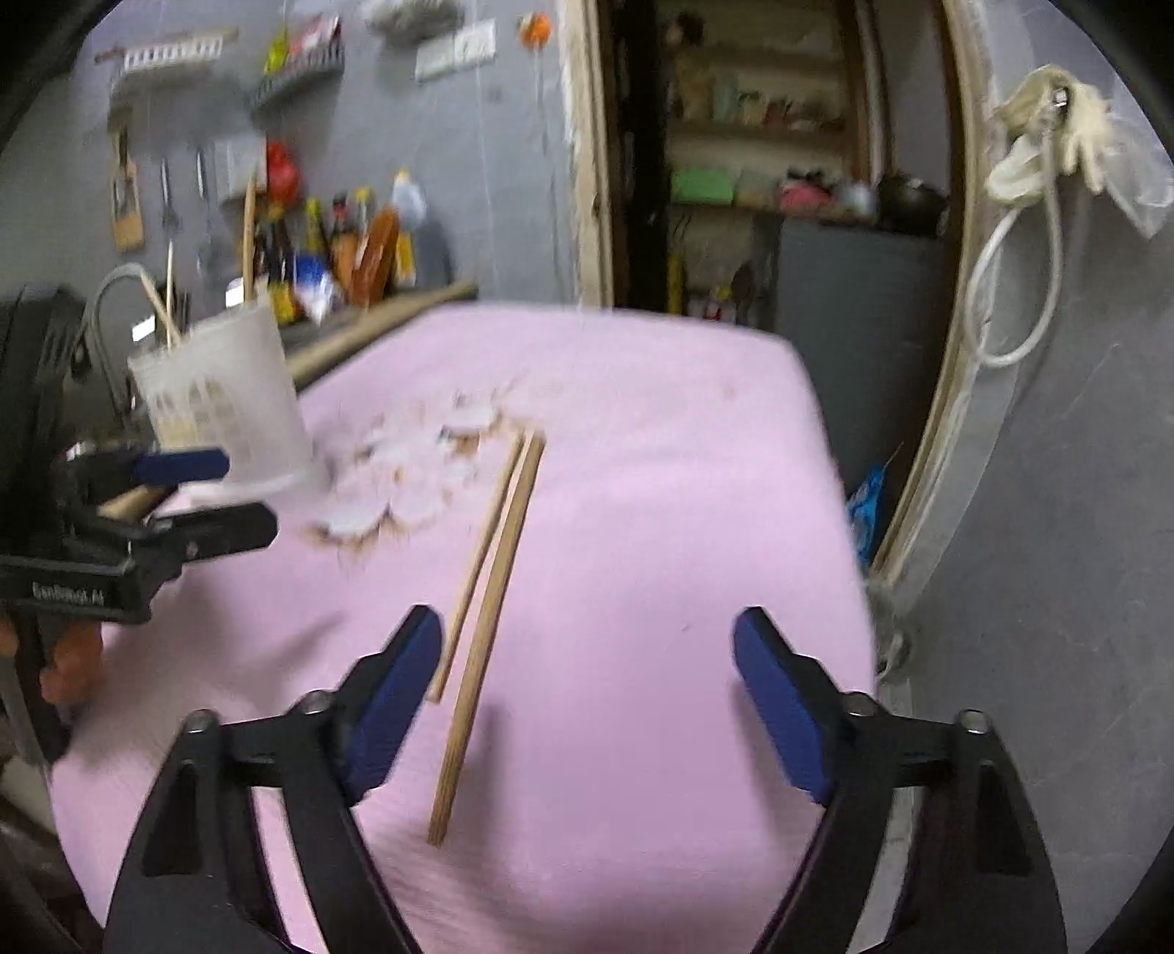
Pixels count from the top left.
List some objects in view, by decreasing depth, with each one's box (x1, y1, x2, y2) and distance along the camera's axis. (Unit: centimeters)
- blue plastic bag: [847, 467, 887, 570]; 98.7 cm
- red plastic bag: [266, 140, 300, 208]; 66.7 cm
- white bottle: [390, 170, 428, 290]; 65.6 cm
- wooden chopstick: [427, 432, 525, 703]; 17.6 cm

